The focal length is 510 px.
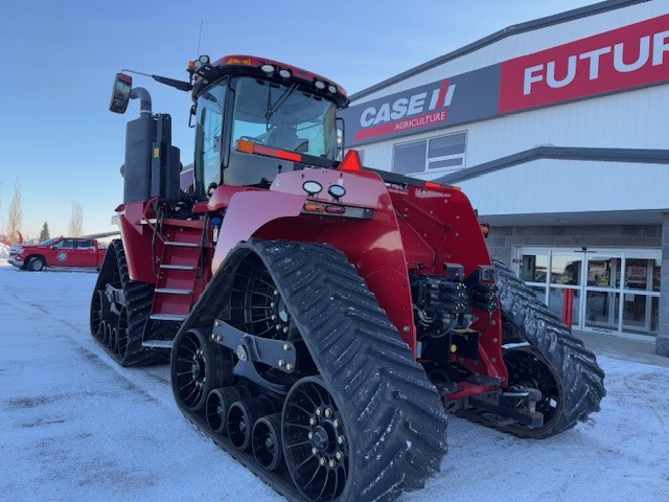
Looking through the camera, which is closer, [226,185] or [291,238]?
[291,238]

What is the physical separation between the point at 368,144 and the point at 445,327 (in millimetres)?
12573

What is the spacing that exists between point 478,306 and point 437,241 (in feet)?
1.91

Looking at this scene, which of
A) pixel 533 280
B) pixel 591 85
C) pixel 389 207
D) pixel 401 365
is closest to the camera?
pixel 401 365

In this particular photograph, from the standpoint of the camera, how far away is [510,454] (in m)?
3.71

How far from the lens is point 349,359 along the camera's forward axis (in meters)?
2.52

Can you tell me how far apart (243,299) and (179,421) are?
47.1 inches

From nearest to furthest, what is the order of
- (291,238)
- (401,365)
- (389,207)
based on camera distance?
1. (401,365)
2. (389,207)
3. (291,238)

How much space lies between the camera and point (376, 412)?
2.37m

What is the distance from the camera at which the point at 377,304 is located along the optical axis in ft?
9.15

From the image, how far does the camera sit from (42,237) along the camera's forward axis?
71.4 meters

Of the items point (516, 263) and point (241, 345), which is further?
point (516, 263)

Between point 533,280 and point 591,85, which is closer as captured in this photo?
point 591,85

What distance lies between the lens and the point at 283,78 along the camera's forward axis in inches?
176

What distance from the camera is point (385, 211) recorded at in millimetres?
2982

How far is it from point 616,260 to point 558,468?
29.1ft

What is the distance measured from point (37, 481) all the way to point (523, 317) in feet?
11.3

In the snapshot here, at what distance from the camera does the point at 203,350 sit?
379cm

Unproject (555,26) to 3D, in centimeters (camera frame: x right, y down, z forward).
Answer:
(469, -475, 1077)

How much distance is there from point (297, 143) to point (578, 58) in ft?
27.1

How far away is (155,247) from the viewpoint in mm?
5281

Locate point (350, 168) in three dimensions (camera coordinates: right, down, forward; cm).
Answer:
(10, -52, 321)

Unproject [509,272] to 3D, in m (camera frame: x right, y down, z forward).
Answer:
(1.57, 0.19, 4.57)
